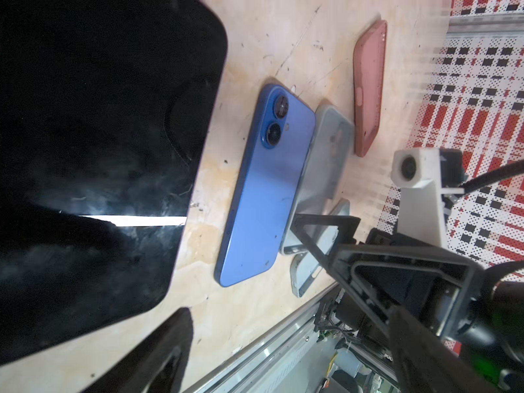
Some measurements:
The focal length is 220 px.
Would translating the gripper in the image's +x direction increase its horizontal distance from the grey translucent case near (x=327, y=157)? No
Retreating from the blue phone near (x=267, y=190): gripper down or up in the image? down
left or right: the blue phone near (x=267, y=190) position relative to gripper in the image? left
